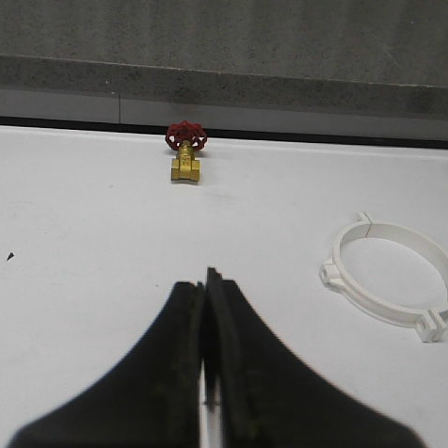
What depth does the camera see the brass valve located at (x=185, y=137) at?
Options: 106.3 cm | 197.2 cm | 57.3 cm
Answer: 57.3 cm
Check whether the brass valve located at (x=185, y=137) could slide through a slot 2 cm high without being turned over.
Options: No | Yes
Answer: No
